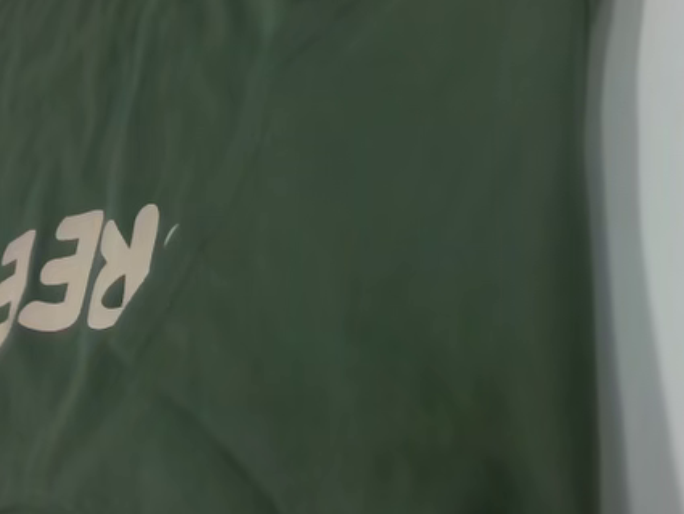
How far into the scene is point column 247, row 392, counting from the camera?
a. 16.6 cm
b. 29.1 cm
b.
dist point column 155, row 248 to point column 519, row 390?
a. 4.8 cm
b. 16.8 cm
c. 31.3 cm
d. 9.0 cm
b.
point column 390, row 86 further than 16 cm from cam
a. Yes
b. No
a.
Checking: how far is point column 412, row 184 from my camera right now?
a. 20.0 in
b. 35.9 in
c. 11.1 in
c.
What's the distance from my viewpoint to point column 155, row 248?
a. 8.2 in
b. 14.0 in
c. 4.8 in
b.
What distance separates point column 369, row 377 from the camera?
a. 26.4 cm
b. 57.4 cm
a.
